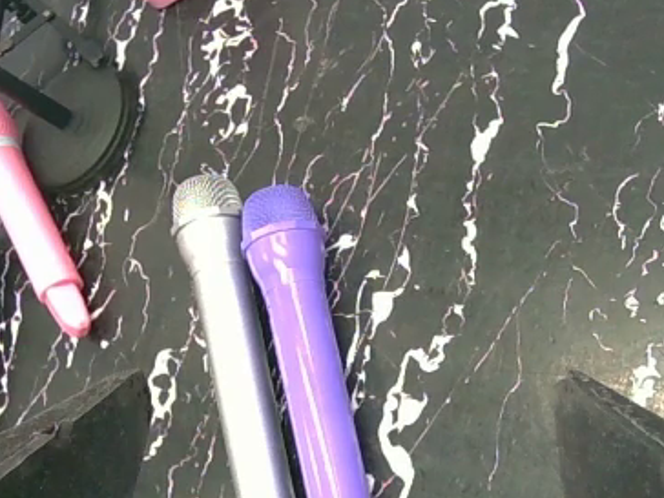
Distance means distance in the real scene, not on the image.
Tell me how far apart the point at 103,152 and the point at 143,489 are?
248 mm

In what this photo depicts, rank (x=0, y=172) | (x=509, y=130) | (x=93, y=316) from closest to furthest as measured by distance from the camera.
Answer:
(x=509, y=130), (x=93, y=316), (x=0, y=172)

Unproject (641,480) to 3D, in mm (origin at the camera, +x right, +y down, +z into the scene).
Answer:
(45, 33, 100)

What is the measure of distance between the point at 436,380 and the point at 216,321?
131 millimetres

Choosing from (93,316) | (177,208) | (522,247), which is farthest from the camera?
(93,316)

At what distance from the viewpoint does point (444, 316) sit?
1.268 ft

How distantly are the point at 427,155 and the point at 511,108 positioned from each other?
2.14 inches

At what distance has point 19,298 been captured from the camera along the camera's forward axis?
555mm

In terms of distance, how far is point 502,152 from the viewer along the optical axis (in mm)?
401

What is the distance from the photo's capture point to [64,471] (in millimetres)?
108

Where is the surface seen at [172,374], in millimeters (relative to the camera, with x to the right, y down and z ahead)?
(-103, 82, 462)

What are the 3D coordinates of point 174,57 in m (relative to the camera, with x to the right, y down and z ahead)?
(-0.119, -0.145, 0.556)

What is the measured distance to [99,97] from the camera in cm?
56.2

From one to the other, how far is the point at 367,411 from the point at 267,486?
6.7cm

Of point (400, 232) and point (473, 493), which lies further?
point (400, 232)

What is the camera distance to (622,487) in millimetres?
107

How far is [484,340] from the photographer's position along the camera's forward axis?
1.219 feet

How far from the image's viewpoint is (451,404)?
0.37 metres

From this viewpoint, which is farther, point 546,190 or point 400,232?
point 400,232

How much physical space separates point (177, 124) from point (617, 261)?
326 millimetres

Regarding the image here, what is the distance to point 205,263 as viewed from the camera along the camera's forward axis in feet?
1.40

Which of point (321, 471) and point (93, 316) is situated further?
point (93, 316)

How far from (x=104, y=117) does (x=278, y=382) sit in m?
0.26
